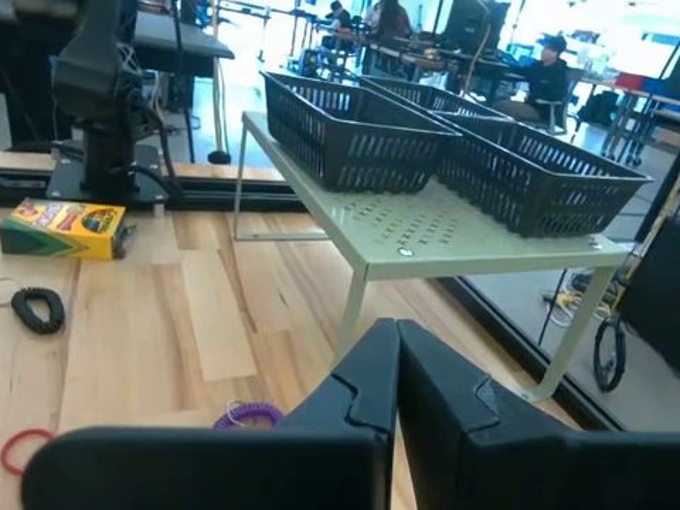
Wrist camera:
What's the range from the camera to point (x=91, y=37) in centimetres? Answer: about 47.6 centimetres
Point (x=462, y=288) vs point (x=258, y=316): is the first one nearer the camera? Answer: no
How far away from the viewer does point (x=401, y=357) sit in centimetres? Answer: about 8.6 centimetres
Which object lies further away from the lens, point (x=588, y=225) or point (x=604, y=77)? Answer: point (x=604, y=77)
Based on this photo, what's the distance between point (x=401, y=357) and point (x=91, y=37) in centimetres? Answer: about 53.0 centimetres
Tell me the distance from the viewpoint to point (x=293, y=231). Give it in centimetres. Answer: about 61.0 centimetres
